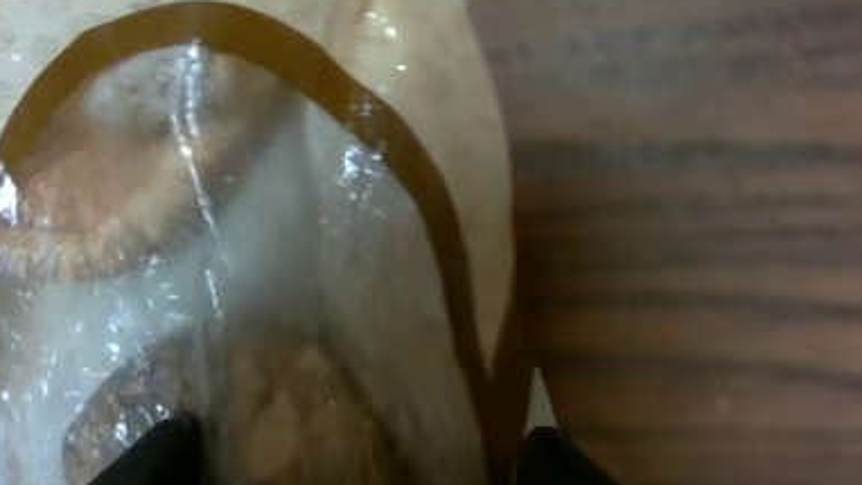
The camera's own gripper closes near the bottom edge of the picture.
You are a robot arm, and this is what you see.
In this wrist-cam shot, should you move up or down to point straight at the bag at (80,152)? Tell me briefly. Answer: Direction: up.
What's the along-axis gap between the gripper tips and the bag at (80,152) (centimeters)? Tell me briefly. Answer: 2.8 cm forward.
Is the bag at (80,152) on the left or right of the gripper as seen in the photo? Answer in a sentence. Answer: The answer is left.
